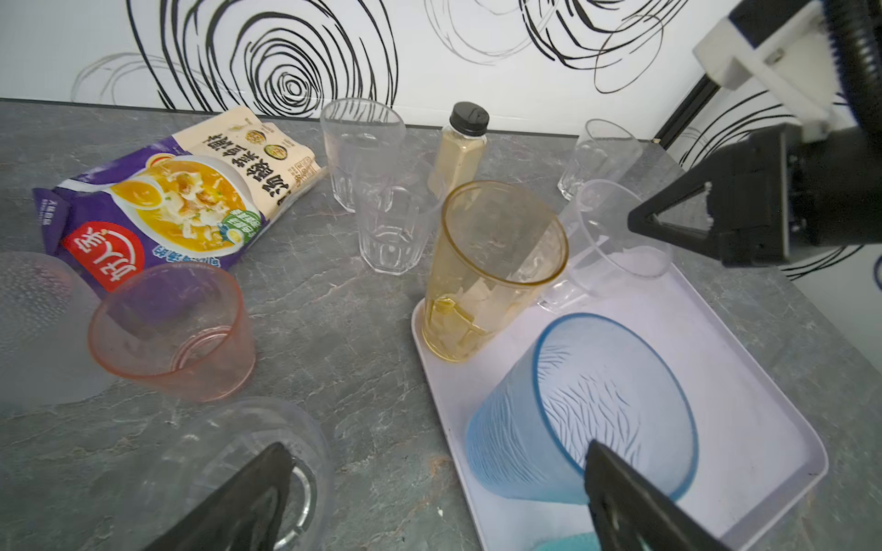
Input: Viewed in portrait after an anticlockwise quarter-turn, does the frosted tumbler near x=589, y=385 lie toward the bottom or top?
A: bottom B: top
Output: B
Input: Trading the positions of the frosted tumbler near x=589, y=385 and the snack packet near x=185, y=199, which of them, the snack packet near x=185, y=199 or the frosted tumbler near x=589, y=385, moves to the right?
A: the snack packet B: the frosted tumbler
Output: A
Input: If the snack packet near x=185, y=199 and the frosted tumbler near x=589, y=385 were towed in a line straight toward the camera, would the snack packet near x=185, y=199 be in front?
A: no B: yes
Output: A
Input: Pulled directly away from the camera, would the snack packet near x=185, y=199 lead the way ahead of the frosted tumbler near x=589, y=385?
A: yes B: no
Output: A
